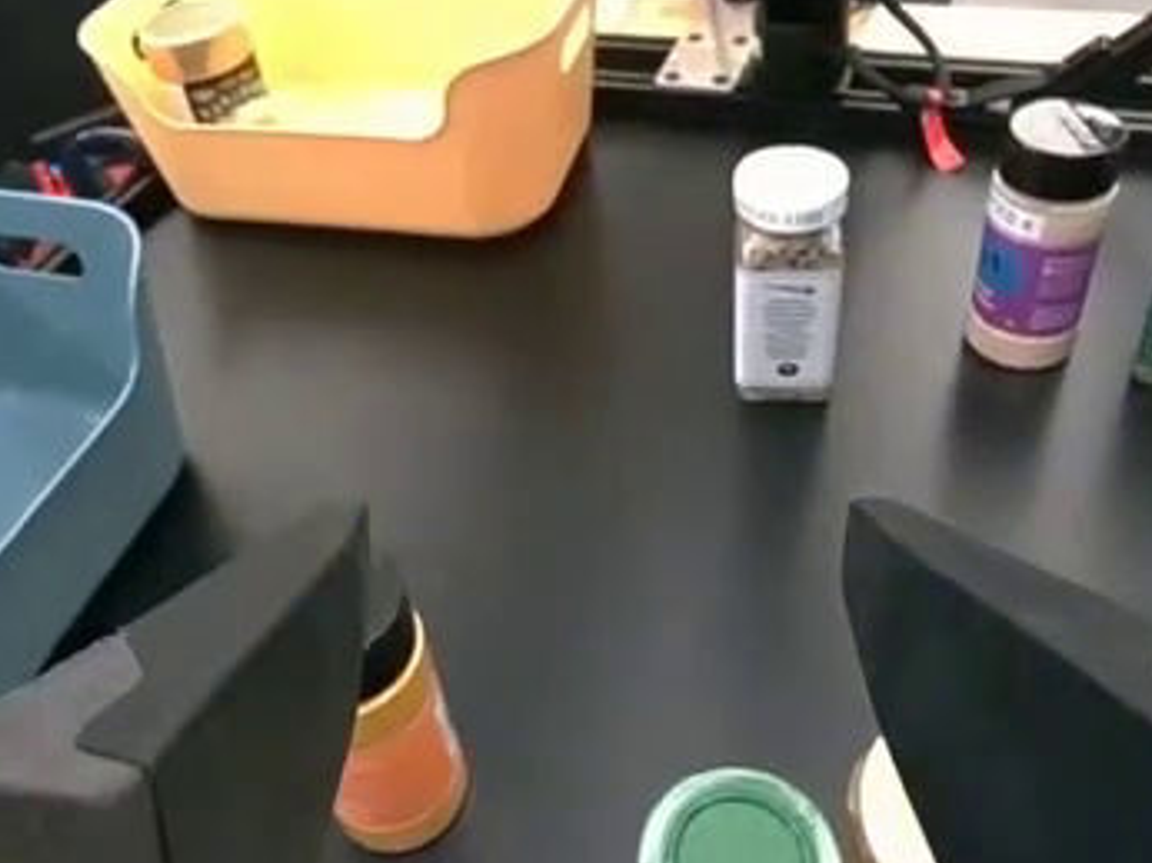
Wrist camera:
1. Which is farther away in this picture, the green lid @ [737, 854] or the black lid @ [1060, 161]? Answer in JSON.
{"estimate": "black lid"}
